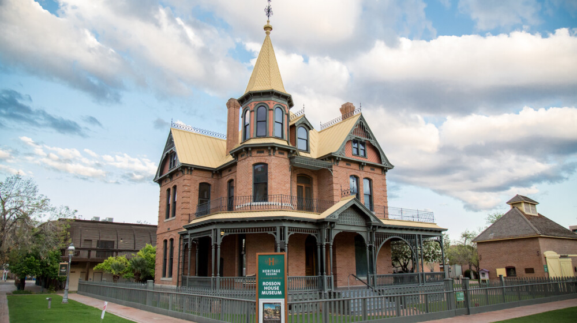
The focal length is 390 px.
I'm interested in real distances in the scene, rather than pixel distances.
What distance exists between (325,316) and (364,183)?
1515cm

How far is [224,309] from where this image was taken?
13.2m

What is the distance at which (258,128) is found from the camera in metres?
23.0

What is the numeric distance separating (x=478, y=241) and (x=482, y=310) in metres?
21.5

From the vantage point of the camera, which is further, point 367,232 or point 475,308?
point 367,232

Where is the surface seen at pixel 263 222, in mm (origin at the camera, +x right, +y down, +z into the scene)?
(-1221, 2961, 18859)

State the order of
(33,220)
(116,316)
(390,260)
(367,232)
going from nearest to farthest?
(116,316), (367,232), (390,260), (33,220)

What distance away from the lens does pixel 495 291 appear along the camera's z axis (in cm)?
1855

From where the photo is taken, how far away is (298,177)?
953 inches

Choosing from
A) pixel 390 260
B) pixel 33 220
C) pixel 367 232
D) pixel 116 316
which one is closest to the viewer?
pixel 116 316

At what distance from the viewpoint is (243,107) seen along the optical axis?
24.1m

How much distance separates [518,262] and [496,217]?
1076 inches

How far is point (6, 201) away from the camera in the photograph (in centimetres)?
3030

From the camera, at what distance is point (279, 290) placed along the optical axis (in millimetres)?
9750

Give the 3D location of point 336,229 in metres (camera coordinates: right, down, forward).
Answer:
(2.47, 3.51, 19.91)

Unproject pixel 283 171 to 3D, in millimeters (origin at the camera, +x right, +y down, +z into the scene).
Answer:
(-282, 548, 22328)

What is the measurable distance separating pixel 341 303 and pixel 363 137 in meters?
15.0

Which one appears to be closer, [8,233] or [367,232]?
[367,232]

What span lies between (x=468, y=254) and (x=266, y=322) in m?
50.1

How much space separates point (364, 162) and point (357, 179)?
120cm

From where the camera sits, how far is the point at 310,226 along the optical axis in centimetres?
1950

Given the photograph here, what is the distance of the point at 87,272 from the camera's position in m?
39.7
